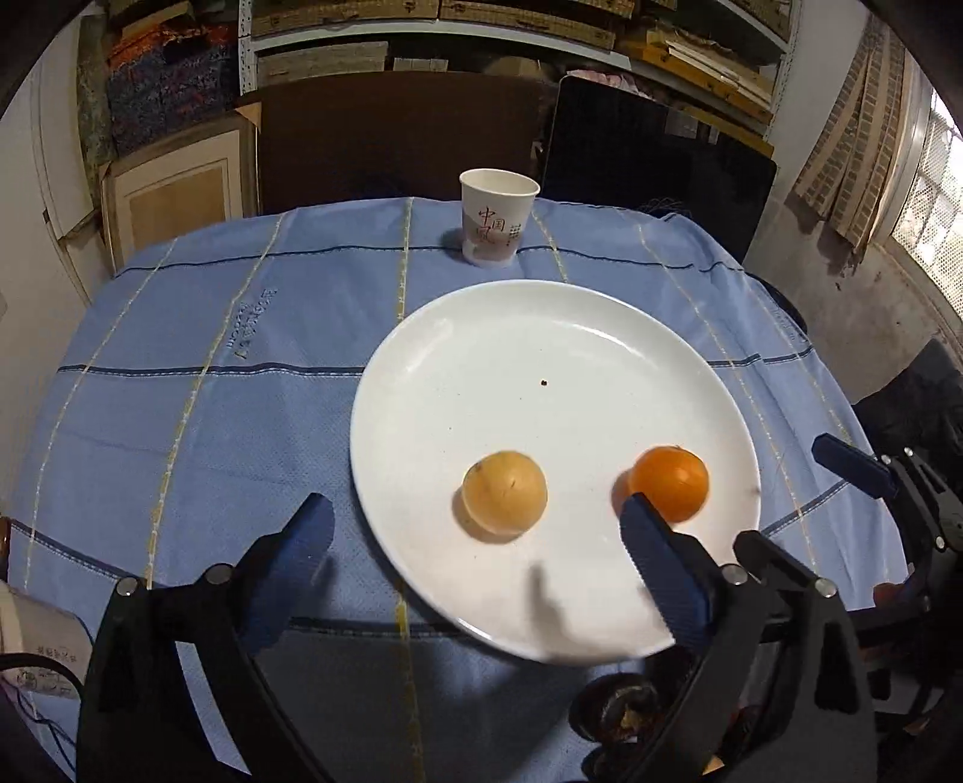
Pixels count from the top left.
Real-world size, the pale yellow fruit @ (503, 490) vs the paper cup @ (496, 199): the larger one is the paper cup.
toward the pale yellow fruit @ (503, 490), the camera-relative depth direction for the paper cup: closer
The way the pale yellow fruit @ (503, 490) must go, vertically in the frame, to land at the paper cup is up.
